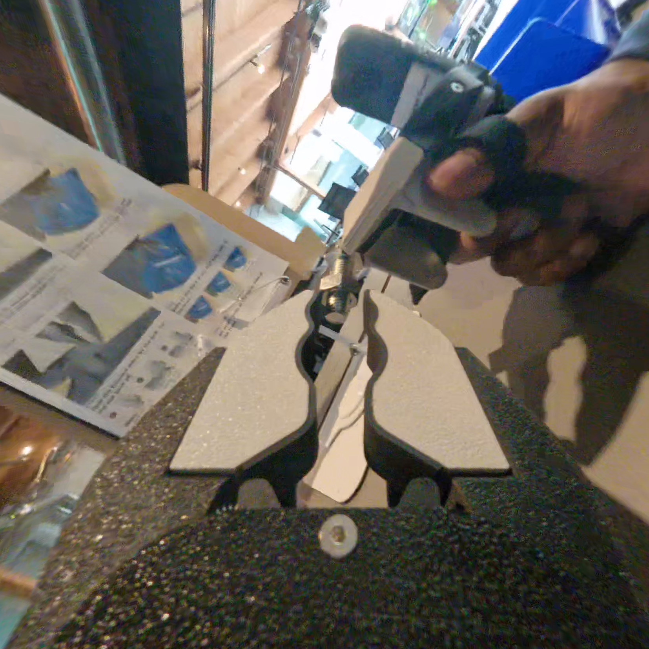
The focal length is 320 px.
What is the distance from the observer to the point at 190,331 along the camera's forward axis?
0.399 metres

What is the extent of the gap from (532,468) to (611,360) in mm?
131

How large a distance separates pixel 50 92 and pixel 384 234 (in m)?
3.622

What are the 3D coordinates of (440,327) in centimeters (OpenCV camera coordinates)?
(11.9, 0.2, 31.4)

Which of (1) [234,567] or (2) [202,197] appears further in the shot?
(2) [202,197]

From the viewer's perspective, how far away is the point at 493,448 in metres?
0.064

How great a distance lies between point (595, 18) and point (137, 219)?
514 mm

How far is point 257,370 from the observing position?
0.087 metres

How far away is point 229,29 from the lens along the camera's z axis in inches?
171.10

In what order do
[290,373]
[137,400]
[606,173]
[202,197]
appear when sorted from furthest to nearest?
[202,197], [137,400], [606,173], [290,373]

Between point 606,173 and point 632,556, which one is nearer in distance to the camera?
point 632,556

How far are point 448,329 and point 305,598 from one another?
0.933 feet

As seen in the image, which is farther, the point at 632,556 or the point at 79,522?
the point at 632,556

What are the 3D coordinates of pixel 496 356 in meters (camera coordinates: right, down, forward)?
(0.124, 0.022, 0.218)

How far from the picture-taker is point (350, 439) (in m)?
0.351

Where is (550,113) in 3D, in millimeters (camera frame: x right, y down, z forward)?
(102, -95, 135)

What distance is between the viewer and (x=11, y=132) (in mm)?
415

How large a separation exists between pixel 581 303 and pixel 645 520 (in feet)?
0.381

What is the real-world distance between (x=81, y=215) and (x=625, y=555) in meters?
0.553

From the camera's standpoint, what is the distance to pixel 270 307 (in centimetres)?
41.4

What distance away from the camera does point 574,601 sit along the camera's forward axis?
41 millimetres

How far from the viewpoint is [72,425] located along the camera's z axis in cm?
34.3

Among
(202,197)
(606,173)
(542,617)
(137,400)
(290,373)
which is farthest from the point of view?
(202,197)
